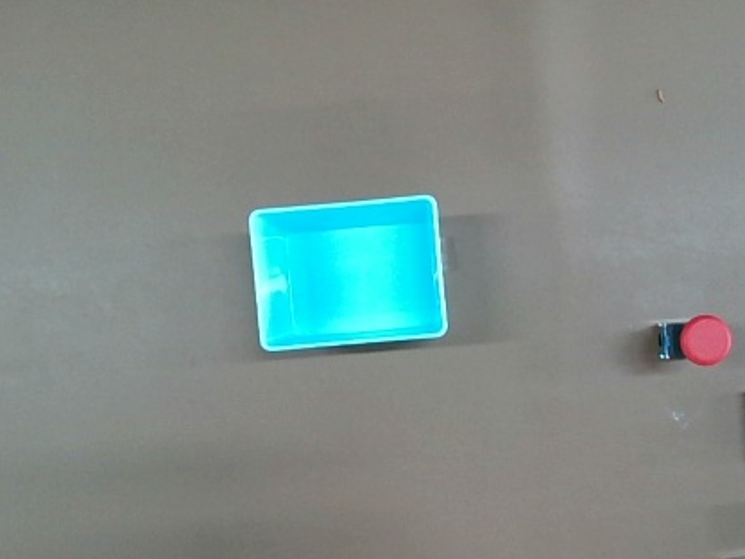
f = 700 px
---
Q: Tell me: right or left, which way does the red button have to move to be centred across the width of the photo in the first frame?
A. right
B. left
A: B. left
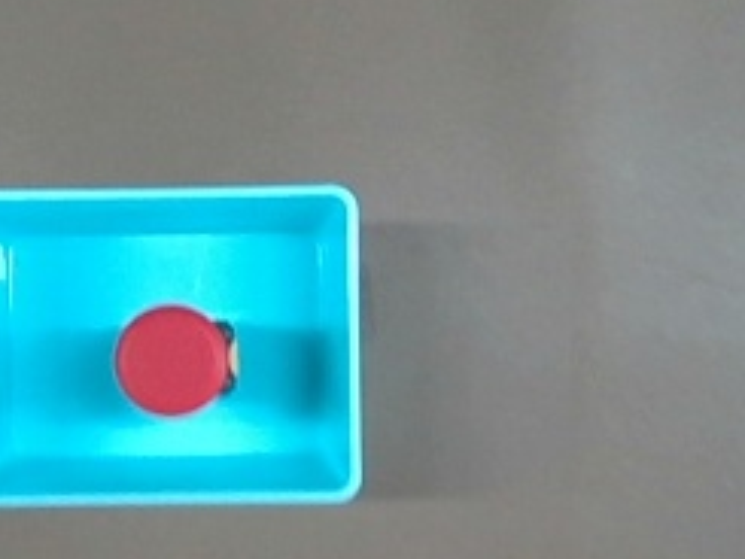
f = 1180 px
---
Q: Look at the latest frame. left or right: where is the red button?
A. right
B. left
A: B. left
